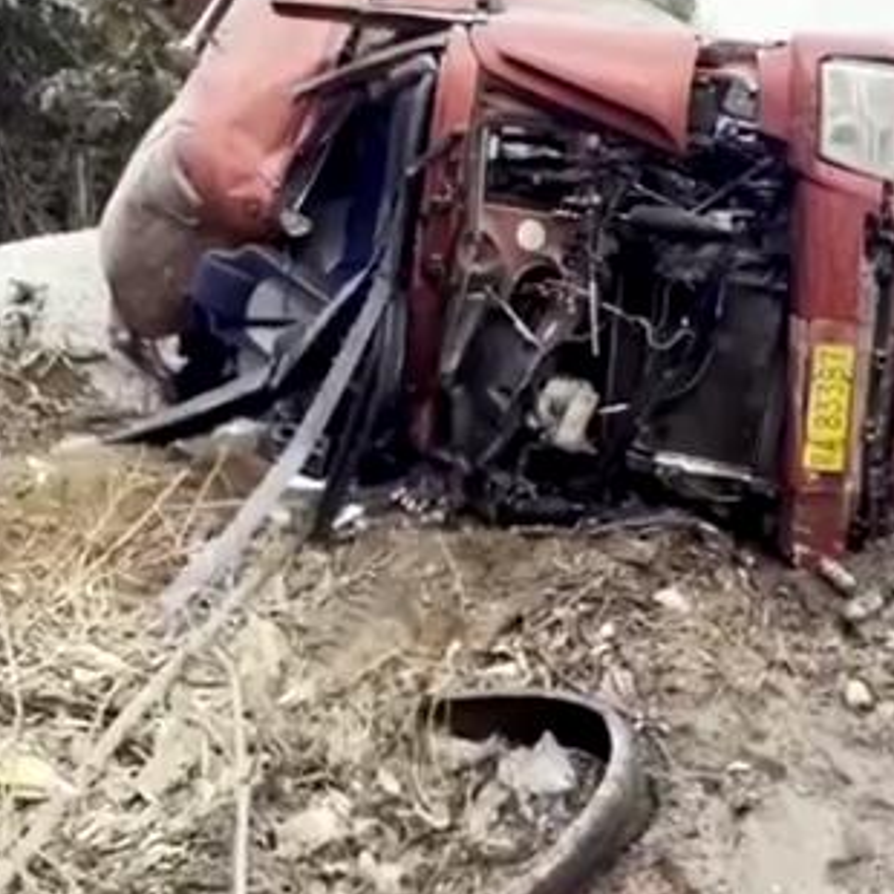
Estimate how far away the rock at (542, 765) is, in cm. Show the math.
Opposite edges: (496, 765), (576, 765)
True size ≈ 14.0 cm
Size in the image = 576 - 496 = 80 px
Focal length ≈ 1490 px
Depth = focal length · true size / size in the image = 1490 · 14.0 / 80 = 260.8 cm
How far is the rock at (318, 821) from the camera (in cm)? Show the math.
Opposite edges: (276, 838), (350, 808)
True size ≈ 12.0 cm
Size in the image = √((350 - 276)² + (838 - 808)²) = 80 px
Depth = focal length · true size / size in the image = 1490 · 12.0 / 80 = 223.5 cm
